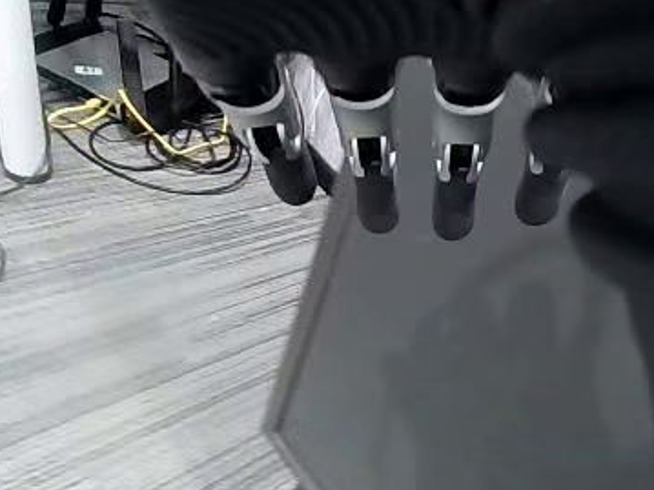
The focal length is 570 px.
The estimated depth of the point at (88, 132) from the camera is 39.9 inches.
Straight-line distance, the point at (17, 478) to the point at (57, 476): 1.3 inches.
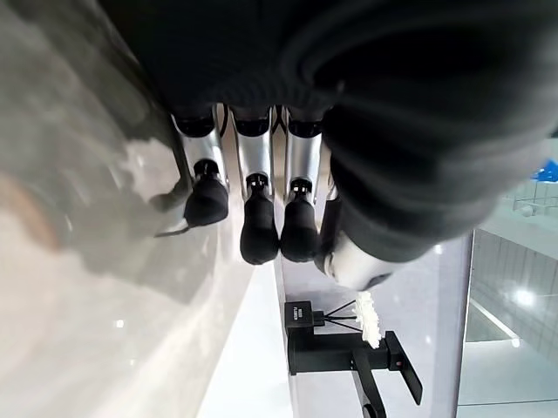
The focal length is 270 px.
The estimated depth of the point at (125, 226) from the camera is 3.3 inches.
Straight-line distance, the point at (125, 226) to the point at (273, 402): 16.0 inches.
